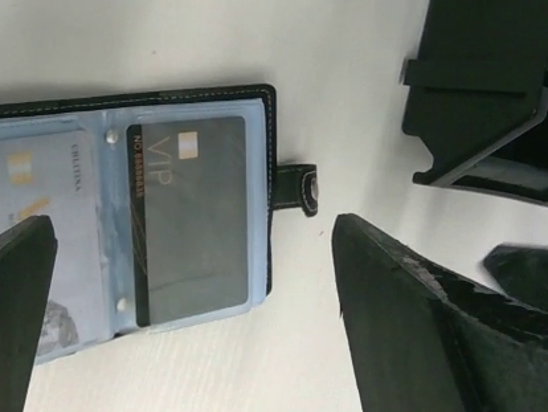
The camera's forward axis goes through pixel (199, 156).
Question: Hey, could you tell me where the dark card sits relative to the gripper camera? Give me x, y, z in cm, with the axes defined as x right, y down, z forward.
Answer: (-0.6, -0.1, 23.7)

